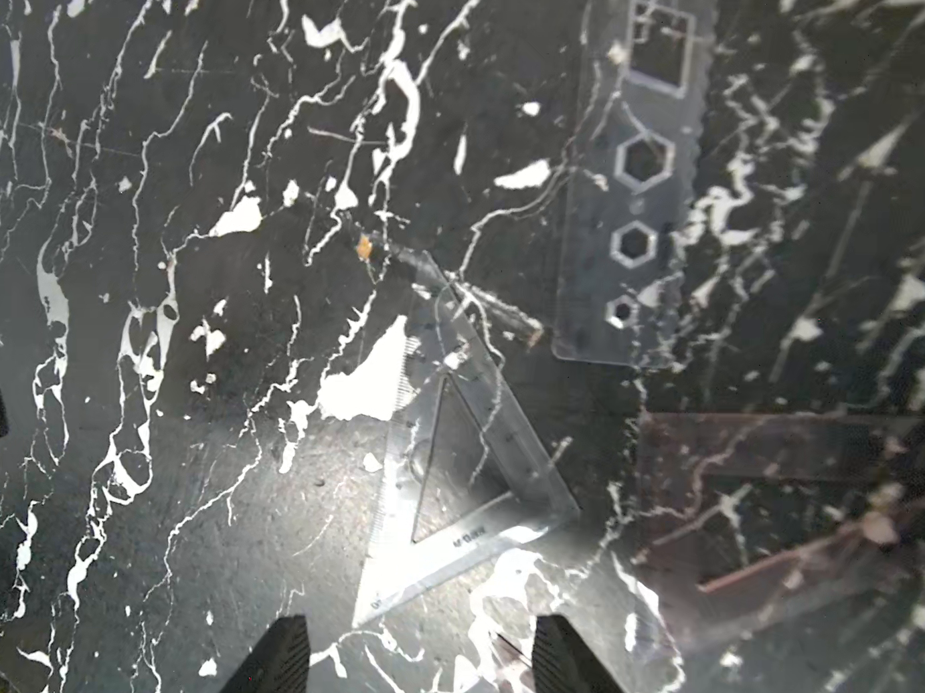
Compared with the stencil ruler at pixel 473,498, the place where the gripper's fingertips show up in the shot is lower.
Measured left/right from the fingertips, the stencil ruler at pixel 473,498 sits 1.5 centimetres right.
